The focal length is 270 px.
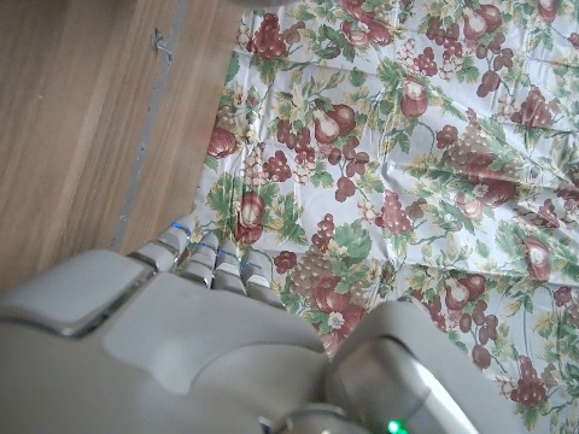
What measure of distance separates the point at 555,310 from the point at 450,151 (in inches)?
15.45

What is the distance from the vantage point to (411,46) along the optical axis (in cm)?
62.8

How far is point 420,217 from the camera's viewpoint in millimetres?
583

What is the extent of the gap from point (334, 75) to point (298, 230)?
0.998 ft

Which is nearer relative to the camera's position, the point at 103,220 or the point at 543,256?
the point at 103,220

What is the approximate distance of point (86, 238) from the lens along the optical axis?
0.19m

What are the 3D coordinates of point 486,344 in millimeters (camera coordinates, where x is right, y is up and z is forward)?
(405, -244, 571)

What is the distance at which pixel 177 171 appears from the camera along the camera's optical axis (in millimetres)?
361

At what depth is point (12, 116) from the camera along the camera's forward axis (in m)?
0.11

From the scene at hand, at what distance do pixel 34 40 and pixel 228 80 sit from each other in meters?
0.46

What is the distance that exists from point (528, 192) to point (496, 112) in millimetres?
179

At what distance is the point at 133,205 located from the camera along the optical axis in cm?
25.1

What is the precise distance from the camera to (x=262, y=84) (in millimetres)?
556

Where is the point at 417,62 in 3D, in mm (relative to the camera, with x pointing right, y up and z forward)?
(286, 321, 625)

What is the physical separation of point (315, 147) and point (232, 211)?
8.50 inches

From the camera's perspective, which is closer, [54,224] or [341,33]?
[54,224]

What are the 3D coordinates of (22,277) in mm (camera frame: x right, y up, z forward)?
(-147, -31, 138)

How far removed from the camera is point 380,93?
563 mm

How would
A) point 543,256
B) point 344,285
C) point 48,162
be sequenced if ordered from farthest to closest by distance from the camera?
point 543,256 > point 344,285 > point 48,162

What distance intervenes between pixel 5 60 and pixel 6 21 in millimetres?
14

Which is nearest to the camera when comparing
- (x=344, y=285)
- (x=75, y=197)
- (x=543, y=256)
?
(x=75, y=197)

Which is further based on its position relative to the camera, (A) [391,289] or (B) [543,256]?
(B) [543,256]

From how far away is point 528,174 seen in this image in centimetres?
60.2
